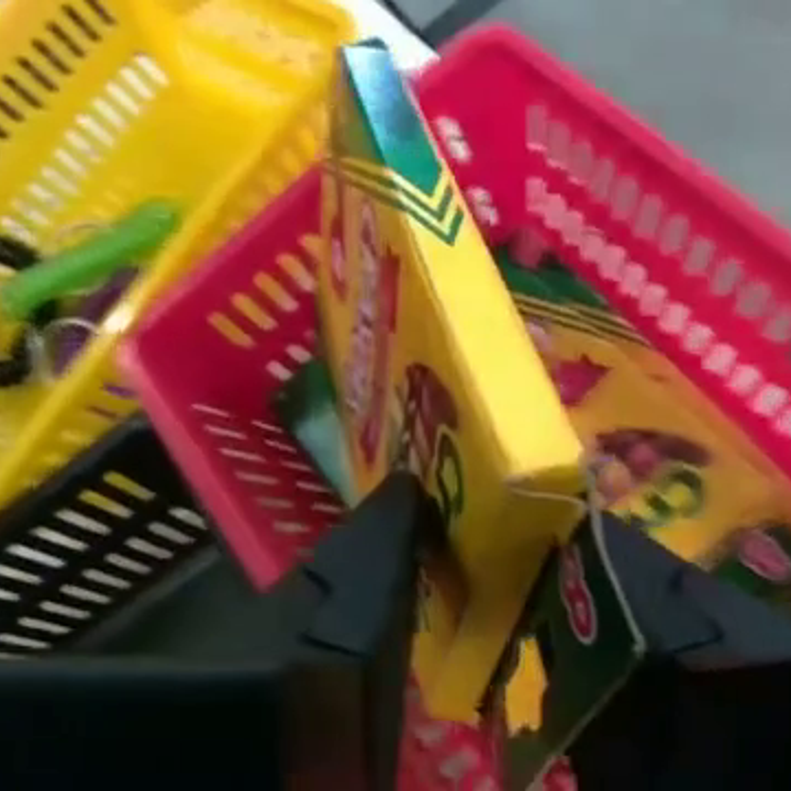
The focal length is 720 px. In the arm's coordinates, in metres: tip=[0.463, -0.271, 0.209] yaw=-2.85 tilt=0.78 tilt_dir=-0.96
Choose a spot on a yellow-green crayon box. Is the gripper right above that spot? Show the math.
Yellow-green crayon box: pixel (429, 376)
Spot straight below the gripper: (483, 512)
Offset right in the image ~ -0.002 m
Offset up in the image ~ 0.012 m
Image right, in the arm's axes = (cos(yaw), sin(yaw)) = (cos(-2.85), sin(-2.85)) = (-0.958, -0.287)
Image up, in the arm's axes = (-sin(yaw), cos(yaw)) = (0.287, -0.958)
Move = offset right * image right + offset up * image up = -0.002 * (-0.958, -0.287) + 0.012 * (0.287, -0.958) = (0.005, -0.011) m
New position = tip + move = (0.463, -0.271) + (0.005, -0.011) = (0.468, -0.282) m
Distance to move = sqrt(0.005**2 + (-0.011)**2) = 0.012 m
Lined up (within 0.02 m)? 0.012 < 0.02, so yes
